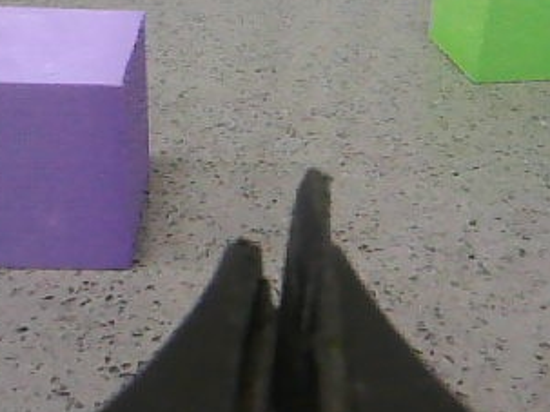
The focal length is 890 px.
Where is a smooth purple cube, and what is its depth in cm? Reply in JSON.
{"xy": [29, 137], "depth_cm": 24.2}
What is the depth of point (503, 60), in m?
0.400
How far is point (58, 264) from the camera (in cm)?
26.0
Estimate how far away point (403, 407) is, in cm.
7.9
